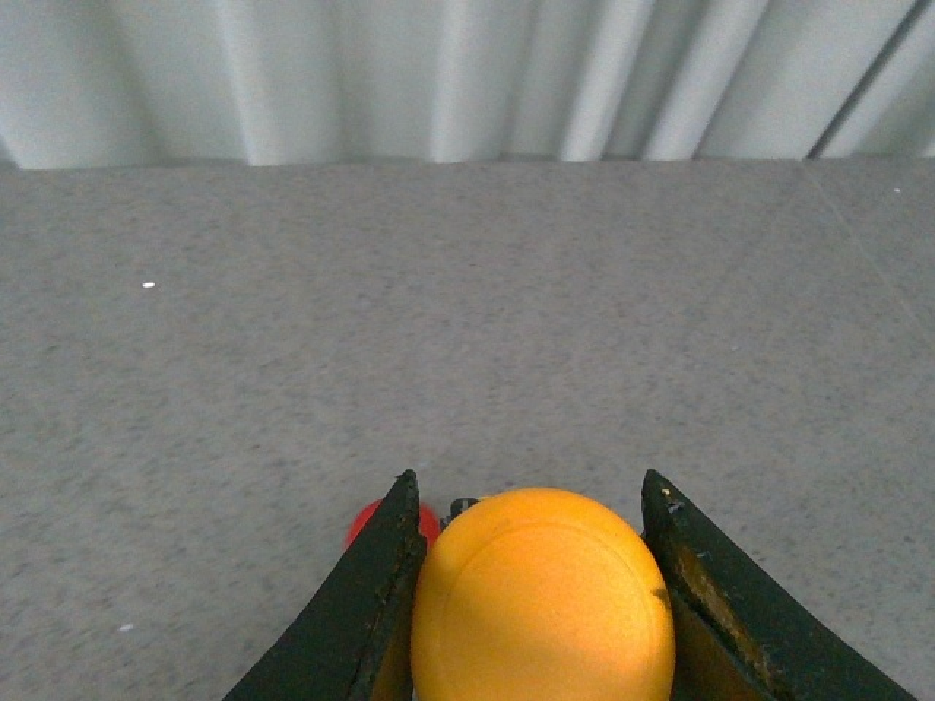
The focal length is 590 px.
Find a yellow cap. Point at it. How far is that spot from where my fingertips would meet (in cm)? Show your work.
Where the fingertips would meet: pixel (518, 481), depth ~ 10.2 cm
Yellow cap: pixel (544, 599), depth ~ 7.6 cm
Forward = object depth - fingertip depth = 7.6 - 10.2 = -2.6 cm
Right of the fingertips ~ 0.1 cm
Down from the fingertips ~ 1.0 cm
Distance = sqrt(forward**2 + right**2 + down**2) = sqrt((-2.6)**2 + 0.1**2 + 1.0**2) = 2.8 cm
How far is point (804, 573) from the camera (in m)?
0.315
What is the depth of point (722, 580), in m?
0.071
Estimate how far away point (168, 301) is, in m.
0.369
